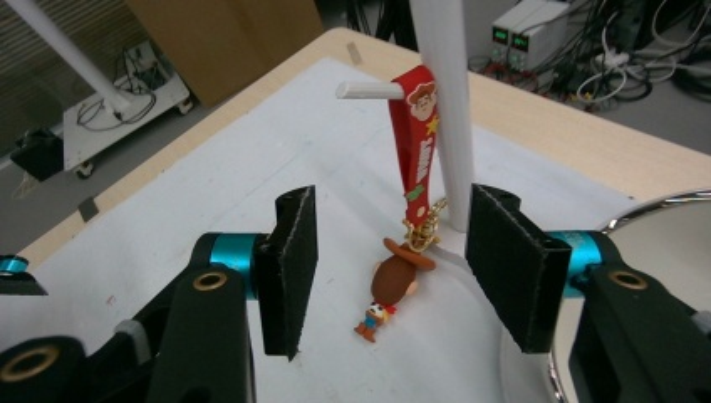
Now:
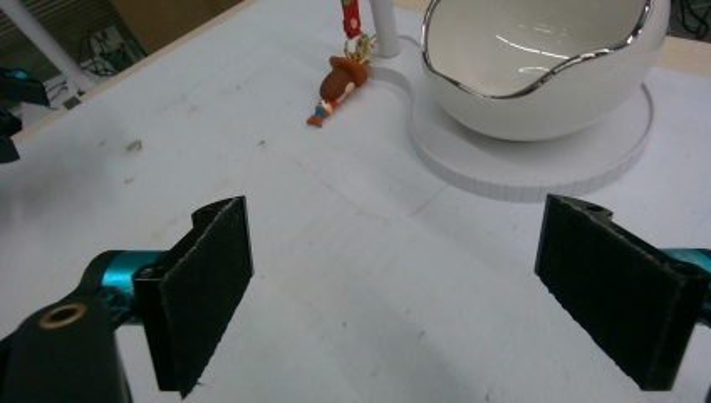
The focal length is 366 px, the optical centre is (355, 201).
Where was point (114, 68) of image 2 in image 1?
[148, 86]
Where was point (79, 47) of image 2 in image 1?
[115, 62]
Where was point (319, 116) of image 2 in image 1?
[371, 327]
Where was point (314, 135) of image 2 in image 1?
[362, 353]
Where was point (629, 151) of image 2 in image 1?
out of view
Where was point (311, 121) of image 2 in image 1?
[360, 331]
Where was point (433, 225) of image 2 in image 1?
out of view
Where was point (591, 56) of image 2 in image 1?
out of view
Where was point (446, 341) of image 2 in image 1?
out of view
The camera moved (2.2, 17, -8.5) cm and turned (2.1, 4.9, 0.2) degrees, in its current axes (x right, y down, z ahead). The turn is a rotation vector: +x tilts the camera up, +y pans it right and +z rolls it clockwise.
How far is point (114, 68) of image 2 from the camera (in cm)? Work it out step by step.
Match in image 1: (148, 86)
Lens distortion: small
With the camera's turn undone = (148, 86) rotated by (-2.1, -4.9, -0.2) degrees = (107, 96)
Disparity in y = 96 - 68 = 28 px
Pixels from centre = 96 - 201 = -105 px
Depth = (focal length * move down - pixels from centre * move ahead) / disparity = (366 * 17 - (-105) * (-8.5)) / 28 = (6222 - 892.5) / 28 = 5329.5 / 28 = 190.3 cm
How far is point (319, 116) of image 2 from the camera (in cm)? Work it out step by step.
Match in image 1: (371, 327)
Lens distortion: small
With the camera's turn undone = (371, 327) rotated by (-2.1, -4.9, -0.2) degrees = (340, 342)
Disparity in y = 342 - 116 = 226 px
Pixels from centre = 342 - 201 = 141 px
Depth = (focal length * move down - pixels from centre * move ahead) / disparity = (366 * 17 - 141 * (-8.5)) / 226 = (6222 - (-1198.5)) / 226 = 7420.5 / 226 = 32.8 cm
